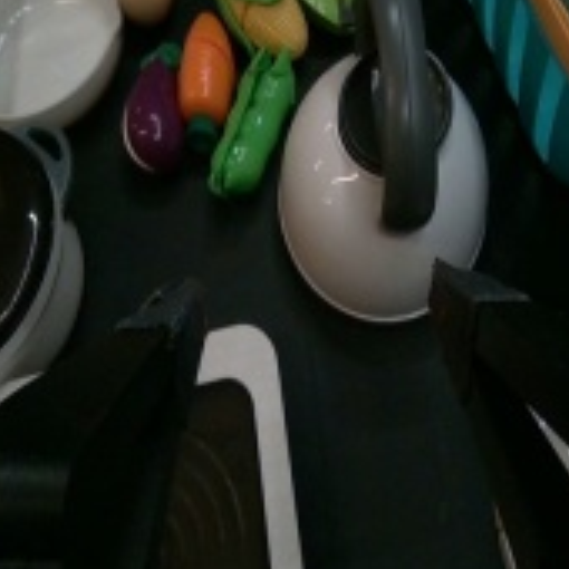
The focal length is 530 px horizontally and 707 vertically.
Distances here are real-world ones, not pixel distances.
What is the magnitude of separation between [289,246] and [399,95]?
0.106 meters

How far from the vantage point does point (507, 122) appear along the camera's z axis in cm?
32.2

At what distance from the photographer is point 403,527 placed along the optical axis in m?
0.258

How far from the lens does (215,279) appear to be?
0.307 metres

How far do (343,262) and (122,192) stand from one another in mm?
150

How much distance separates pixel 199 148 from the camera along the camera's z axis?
32.2 cm

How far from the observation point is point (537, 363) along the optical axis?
95 mm

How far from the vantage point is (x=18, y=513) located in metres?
0.072

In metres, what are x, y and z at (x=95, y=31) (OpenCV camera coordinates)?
(-0.130, -0.130, 0.353)

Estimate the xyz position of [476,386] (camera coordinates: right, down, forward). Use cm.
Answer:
(4.5, 1.8, 12.4)

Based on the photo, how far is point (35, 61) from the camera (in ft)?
1.166

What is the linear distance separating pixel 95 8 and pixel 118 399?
0.329m

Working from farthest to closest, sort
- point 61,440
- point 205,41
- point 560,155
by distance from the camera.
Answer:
point 205,41, point 560,155, point 61,440

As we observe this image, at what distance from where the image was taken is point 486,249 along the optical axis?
297 millimetres

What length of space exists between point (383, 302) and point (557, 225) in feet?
0.367

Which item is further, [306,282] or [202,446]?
[306,282]

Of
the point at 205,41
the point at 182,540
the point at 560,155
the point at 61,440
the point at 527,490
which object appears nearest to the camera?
the point at 61,440

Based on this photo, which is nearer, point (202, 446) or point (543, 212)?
point (202, 446)

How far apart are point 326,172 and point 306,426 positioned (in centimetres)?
9.9

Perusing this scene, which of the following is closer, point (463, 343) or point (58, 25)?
point (463, 343)

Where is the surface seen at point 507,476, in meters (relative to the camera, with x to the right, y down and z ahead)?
(0.047, 0.030, 0.112)

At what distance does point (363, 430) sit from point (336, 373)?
2.6 cm

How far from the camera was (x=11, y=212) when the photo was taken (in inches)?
10.15
